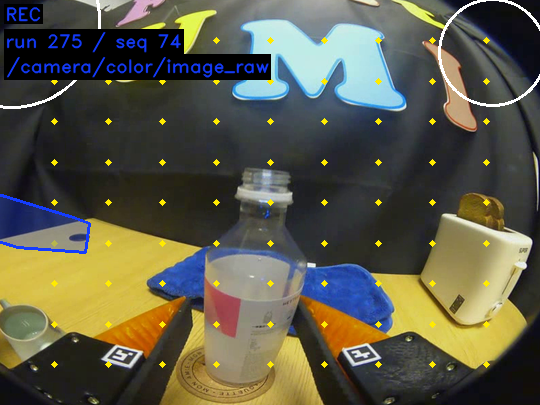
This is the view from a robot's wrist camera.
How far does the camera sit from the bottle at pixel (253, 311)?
9.7 cm

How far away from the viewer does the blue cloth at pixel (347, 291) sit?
28.2 cm

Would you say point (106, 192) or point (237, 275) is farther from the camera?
point (106, 192)

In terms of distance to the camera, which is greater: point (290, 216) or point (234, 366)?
point (290, 216)

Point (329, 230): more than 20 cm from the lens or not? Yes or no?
yes

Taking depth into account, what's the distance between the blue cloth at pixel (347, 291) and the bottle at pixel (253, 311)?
23.8 cm

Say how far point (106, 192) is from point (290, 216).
51.8 cm

